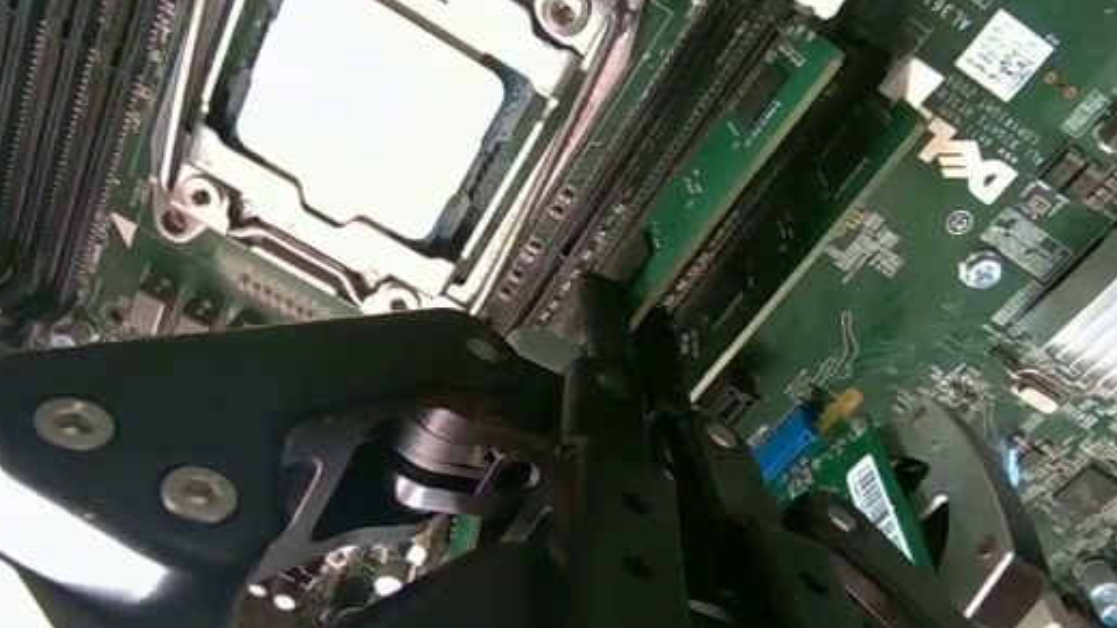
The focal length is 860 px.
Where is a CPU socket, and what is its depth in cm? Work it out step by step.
Position in the image: (397, 65)
Edge pixels: (187, 26), (581, 143)
Size in the image = sqrt((581 - 187)^2 + (143 - 26)^2) = 411 px
Physical size: about 7.8 cm
Distance from the camera = focal length * physical size / size in the image = 860 * 7.8 / 411 = 16.3 cm
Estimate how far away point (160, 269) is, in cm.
19.2
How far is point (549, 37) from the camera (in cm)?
15.2
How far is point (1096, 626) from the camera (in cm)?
21.3
